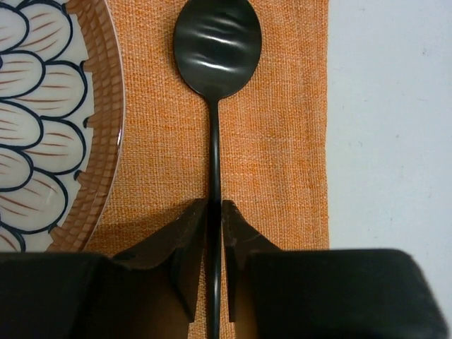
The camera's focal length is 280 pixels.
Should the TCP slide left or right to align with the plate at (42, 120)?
left
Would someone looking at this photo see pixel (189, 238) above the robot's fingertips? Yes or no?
No.
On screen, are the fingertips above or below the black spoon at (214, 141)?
Below.
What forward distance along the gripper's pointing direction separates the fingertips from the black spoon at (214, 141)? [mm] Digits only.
24
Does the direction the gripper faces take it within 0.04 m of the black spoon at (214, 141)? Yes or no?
Yes.
